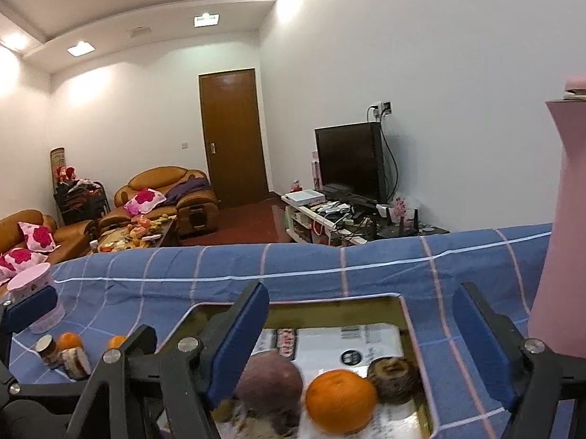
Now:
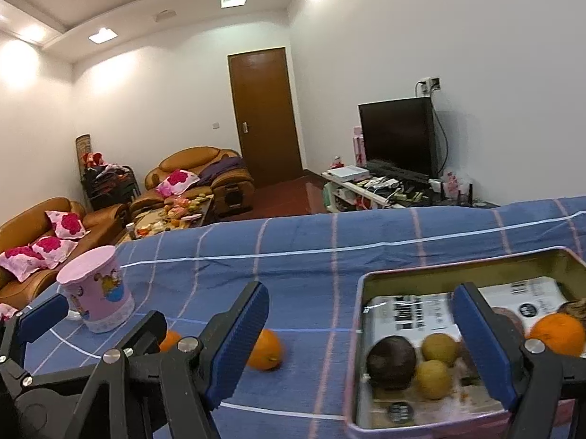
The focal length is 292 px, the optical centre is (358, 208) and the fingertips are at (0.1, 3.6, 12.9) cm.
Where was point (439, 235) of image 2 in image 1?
[281, 272]
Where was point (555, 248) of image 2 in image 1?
[389, 295]
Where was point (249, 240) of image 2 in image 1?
[141, 266]
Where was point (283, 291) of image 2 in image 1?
[157, 312]
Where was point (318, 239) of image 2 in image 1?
[185, 269]
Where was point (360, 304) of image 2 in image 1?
[175, 331]
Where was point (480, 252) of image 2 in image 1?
[315, 293]
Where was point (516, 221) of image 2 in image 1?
[362, 262]
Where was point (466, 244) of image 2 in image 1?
[305, 283]
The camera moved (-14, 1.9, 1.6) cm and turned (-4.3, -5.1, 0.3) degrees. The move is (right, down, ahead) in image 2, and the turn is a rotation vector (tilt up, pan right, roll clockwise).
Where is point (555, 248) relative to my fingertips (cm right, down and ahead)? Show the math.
Match in image 1: (389, 295)
Lens distortion: too large to triangulate
Estimated depth ~ 22.9 cm
Right of the camera ~ 18.7 cm
Down from the camera ~ 3.8 cm
From the fingertips = (right, down, depth) - fingertips = (18.7, 3.8, 22.9) - (0.1, 3.6, 12.9) = (18.6, 0.2, 10.0) cm
Between the fingers? no
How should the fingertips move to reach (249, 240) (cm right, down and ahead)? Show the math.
Match in image 1: (141, 266)
Lens distortion: too large to triangulate
Estimated depth ~ 32.6 cm
Right of the camera ~ -12.9 cm
Down from the camera ~ 3.9 cm
From the fingertips = (right, down, depth) - fingertips = (-12.9, 3.9, 32.6) - (0.1, 3.6, 12.9) = (-13.0, 0.3, 19.7) cm
Between the fingers? no
